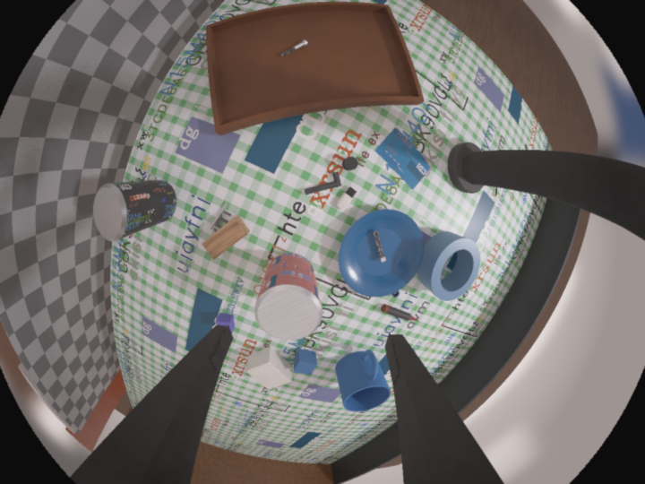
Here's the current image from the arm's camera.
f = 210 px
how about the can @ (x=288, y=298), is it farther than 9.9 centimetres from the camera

Yes.

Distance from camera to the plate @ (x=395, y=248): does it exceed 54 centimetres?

No.

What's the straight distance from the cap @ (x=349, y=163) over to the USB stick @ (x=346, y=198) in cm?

distance from the cap @ (x=349, y=163) to the USB stick @ (x=346, y=198) is roughly 4.9 centimetres

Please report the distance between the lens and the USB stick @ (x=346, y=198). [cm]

From the viewpoint of this photo, the USB stick @ (x=346, y=198) is 29.2 centimetres away.

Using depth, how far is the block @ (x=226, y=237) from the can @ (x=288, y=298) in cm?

distance from the block @ (x=226, y=237) to the can @ (x=288, y=298) is roughly 13.0 centimetres

